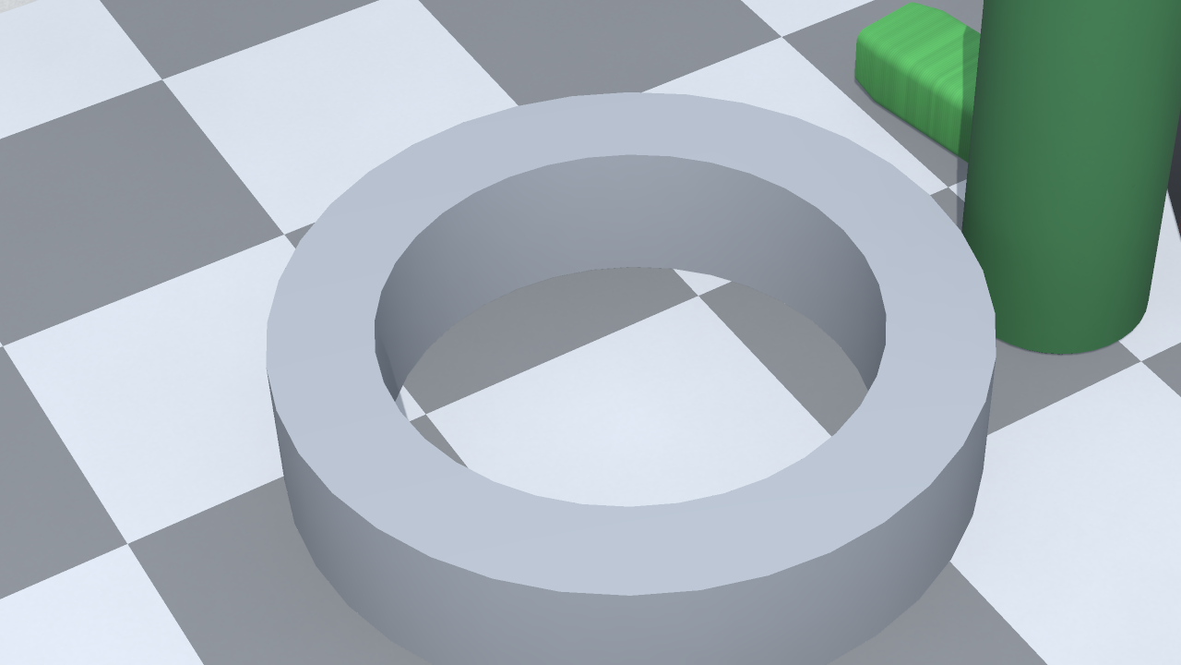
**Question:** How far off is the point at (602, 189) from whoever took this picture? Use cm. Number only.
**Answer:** 41.1

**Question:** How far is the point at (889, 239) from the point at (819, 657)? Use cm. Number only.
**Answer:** 6.9

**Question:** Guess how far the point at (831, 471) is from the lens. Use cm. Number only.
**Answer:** 35.5

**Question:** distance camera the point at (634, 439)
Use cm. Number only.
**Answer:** 39.4

